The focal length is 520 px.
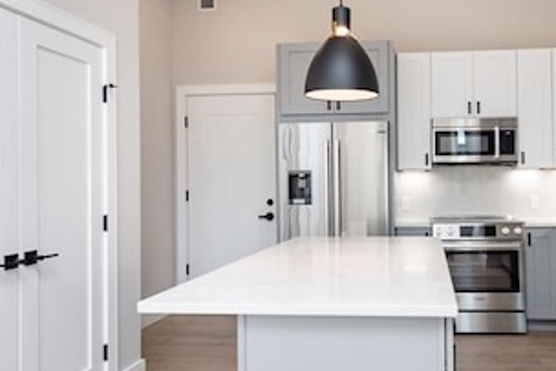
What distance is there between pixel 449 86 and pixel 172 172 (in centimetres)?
286

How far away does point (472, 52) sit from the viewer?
4329 mm

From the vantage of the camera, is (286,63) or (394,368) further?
(286,63)

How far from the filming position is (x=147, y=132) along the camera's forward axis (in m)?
5.17

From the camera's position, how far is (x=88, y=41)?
322cm

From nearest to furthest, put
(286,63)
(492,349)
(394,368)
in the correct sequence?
(394,368)
(492,349)
(286,63)

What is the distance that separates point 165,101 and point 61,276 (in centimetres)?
275

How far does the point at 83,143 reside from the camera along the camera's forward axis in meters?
3.20

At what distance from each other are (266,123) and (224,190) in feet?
2.61

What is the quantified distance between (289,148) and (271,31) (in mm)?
1435

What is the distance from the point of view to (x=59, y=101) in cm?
302

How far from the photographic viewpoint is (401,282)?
183 centimetres

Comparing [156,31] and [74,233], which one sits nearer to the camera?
[74,233]

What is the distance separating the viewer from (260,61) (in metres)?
5.30

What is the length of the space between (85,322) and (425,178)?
3.04m

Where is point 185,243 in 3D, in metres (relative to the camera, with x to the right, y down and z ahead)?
(-0.86, 0.58, 5.52)

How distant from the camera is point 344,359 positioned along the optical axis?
1650 mm

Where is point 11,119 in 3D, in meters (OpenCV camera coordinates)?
(-1.18, -0.31, 2.72)

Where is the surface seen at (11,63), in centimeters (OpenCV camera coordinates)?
(-118, -57, 272)

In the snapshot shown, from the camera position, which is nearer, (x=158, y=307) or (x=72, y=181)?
(x=158, y=307)

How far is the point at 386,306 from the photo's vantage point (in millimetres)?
1504

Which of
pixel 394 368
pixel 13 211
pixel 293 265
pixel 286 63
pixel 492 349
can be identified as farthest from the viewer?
pixel 286 63

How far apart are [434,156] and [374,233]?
0.85m
